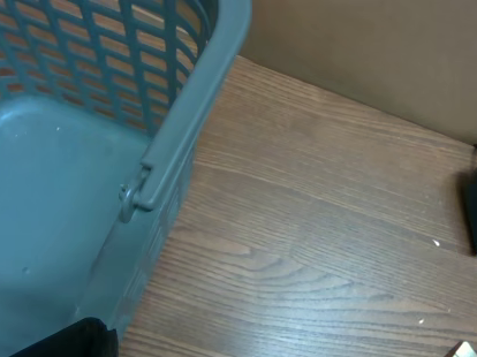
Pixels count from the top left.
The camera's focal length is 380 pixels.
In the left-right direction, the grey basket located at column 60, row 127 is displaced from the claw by 269 millimetres left.
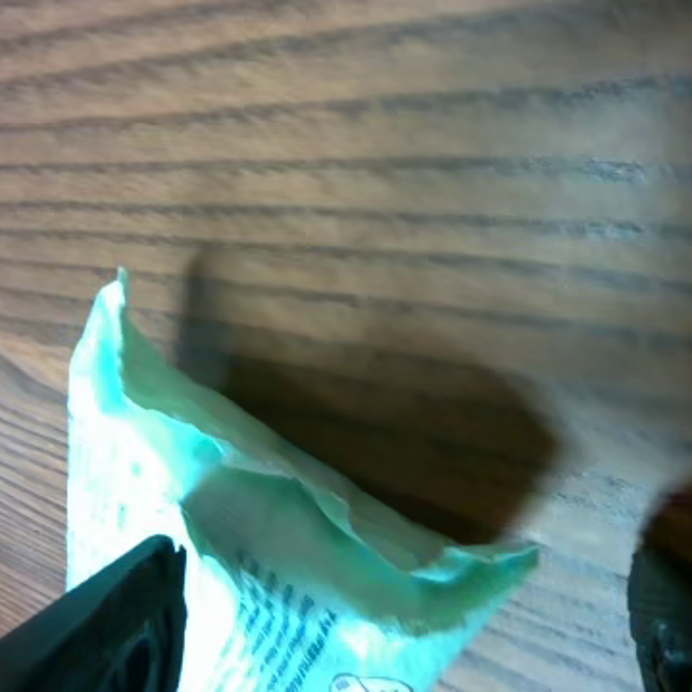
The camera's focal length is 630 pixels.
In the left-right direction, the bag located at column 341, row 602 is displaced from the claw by 11 millimetres left.
